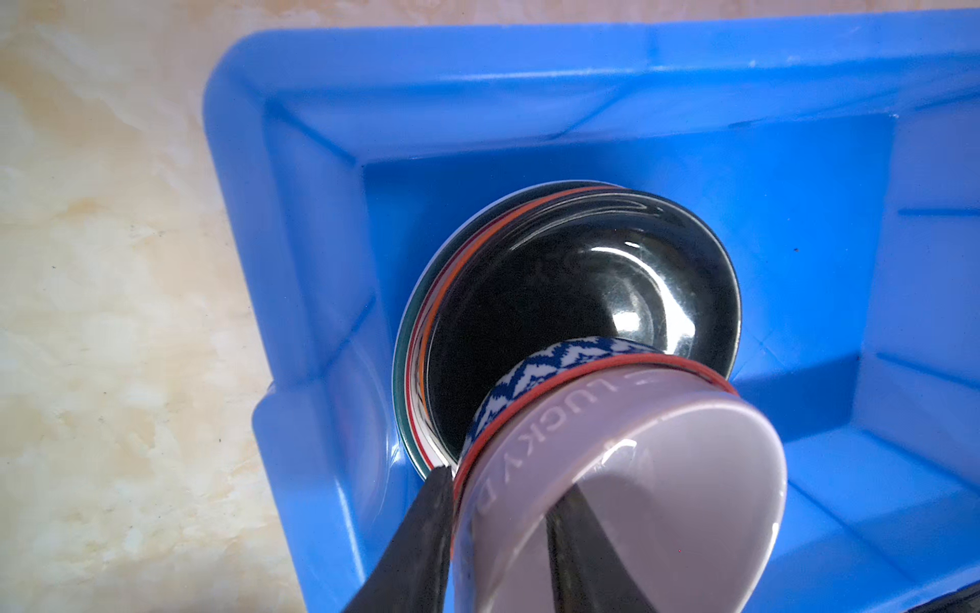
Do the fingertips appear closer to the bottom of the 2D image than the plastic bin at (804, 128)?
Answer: yes
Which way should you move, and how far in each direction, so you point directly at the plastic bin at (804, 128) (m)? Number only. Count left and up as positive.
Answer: -0.195, 0.078
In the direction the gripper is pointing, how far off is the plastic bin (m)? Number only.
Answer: 0.169
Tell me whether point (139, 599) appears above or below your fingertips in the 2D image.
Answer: below
